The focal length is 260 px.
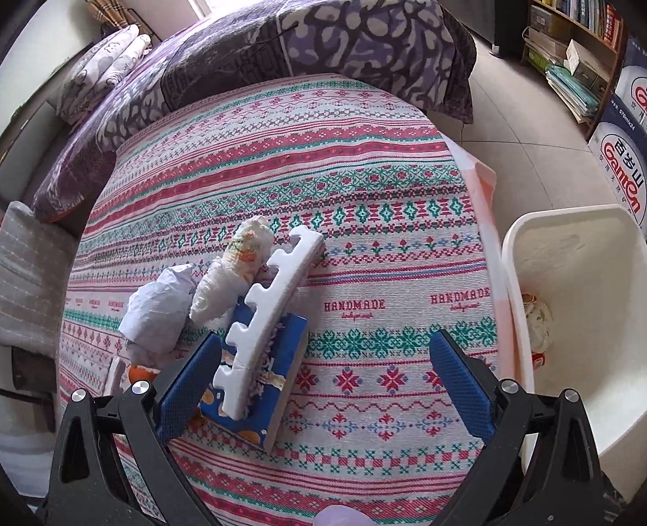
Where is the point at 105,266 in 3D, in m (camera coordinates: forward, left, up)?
(0.265, 0.307, -0.005)

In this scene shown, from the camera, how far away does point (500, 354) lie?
12.8 cm

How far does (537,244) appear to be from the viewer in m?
0.18

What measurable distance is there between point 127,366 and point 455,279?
0.32 meters

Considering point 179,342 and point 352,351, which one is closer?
point 352,351

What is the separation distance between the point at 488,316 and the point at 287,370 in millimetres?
131

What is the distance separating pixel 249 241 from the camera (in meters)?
0.17

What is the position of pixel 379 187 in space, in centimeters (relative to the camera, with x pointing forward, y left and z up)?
(19.2, -4.4, 5.9)

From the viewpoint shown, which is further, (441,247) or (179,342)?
(179,342)

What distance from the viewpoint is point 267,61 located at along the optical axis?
0.32 m

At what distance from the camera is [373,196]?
19.2 cm

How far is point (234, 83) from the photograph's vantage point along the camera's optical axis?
0.35 m

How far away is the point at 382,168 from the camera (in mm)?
195

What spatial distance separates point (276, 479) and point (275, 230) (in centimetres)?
19.5

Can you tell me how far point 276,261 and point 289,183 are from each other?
86 mm

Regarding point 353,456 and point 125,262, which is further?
point 125,262

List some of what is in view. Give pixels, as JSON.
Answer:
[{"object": "white plastic bin", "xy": [577, 249]}]

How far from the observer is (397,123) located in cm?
23.0
